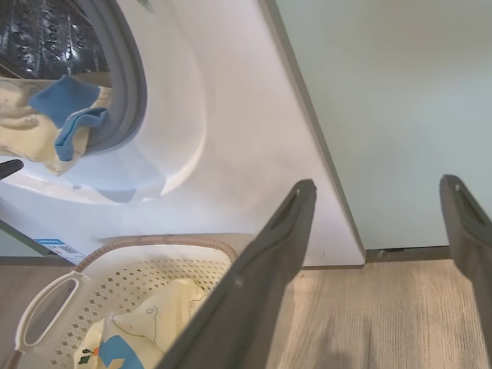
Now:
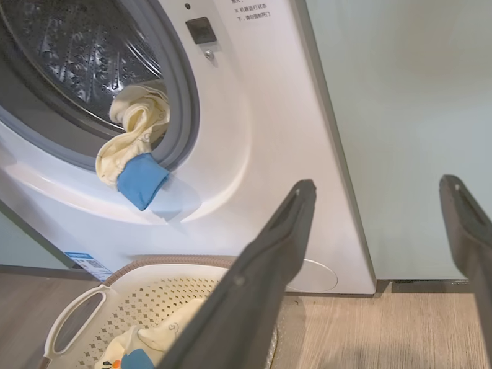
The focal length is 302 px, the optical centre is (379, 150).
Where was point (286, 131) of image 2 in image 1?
[244, 88]
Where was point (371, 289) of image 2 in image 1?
[360, 260]
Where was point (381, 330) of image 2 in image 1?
[373, 300]
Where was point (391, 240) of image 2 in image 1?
[377, 208]
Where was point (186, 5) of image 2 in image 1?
out of view
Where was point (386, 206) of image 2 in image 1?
[368, 171]
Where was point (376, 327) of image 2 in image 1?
[367, 298]
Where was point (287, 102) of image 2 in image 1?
[239, 51]
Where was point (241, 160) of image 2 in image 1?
[200, 126]
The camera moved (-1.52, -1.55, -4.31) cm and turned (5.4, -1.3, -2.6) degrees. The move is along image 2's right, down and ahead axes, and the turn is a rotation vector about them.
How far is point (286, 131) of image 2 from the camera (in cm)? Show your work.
Match in image 1: (244, 88)
Lens distortion: small
Corrected for the turn = (244, 88) rotated by (-5.4, 1.3, 2.6) degrees = (256, 112)
Shift in x = 256 − 286 = -30 px
Pixels from centre = 256 − 379 = -123 px
Depth = (focal length × move right − pixels from centre × move ahead) / shift = (302 × (-1.52) − (-123) × (-4.31)) / (-30) = (-459.04 − 530.13) / (-30) = -989.17 / (-30) = 33.0 cm
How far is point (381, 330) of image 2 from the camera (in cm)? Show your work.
Match in image 1: (373, 300)
Lens distortion: small
Corrected for the turn = (373, 300) rotated by (-5.4, 1.3, 2.6) degrees = (372, 337)
Shift in x = 372 − 381 = -9 px, too small to triangulate
Depth ≈ 51.3 cm
